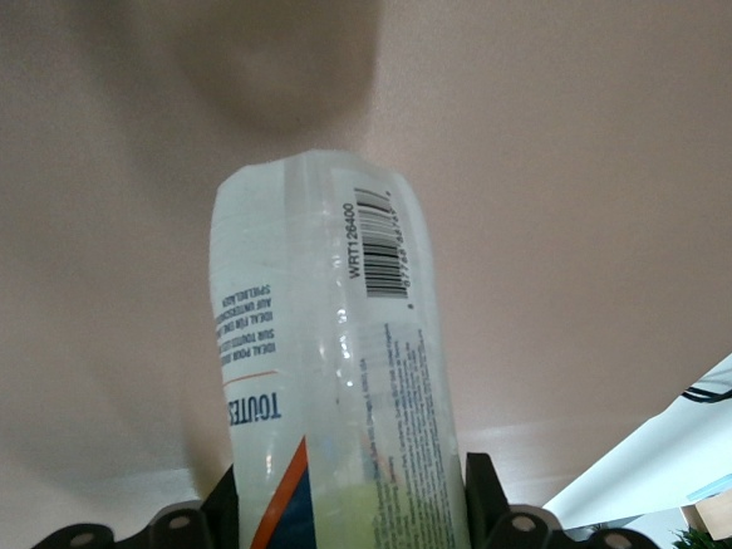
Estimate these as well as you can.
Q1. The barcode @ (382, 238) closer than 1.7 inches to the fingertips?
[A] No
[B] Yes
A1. A

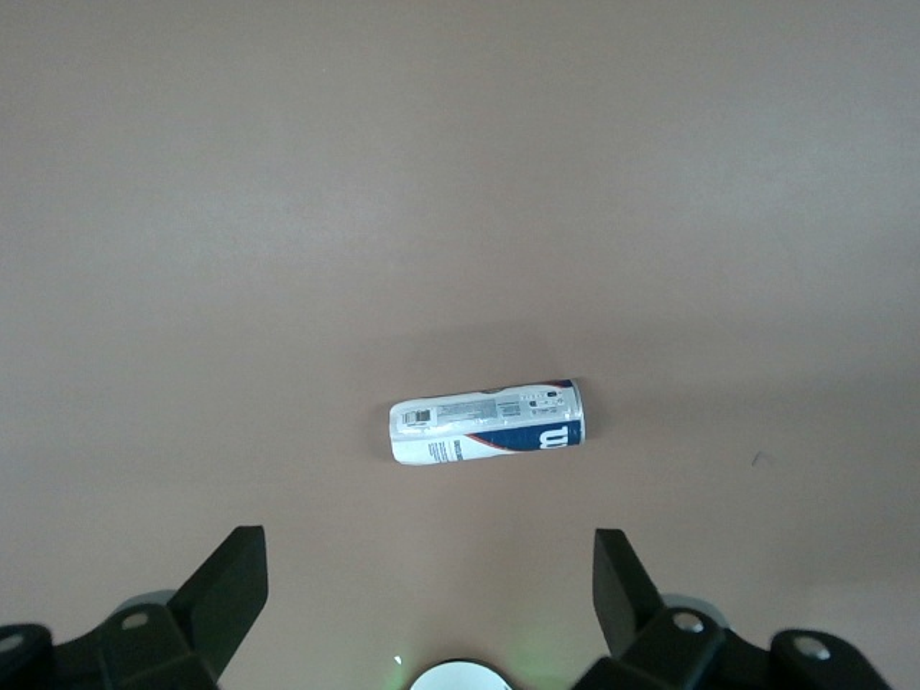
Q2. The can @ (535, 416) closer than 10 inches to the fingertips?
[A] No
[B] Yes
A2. A

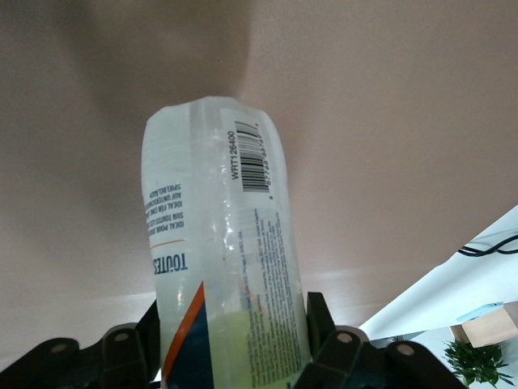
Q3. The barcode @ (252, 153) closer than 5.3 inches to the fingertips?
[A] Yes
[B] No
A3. A

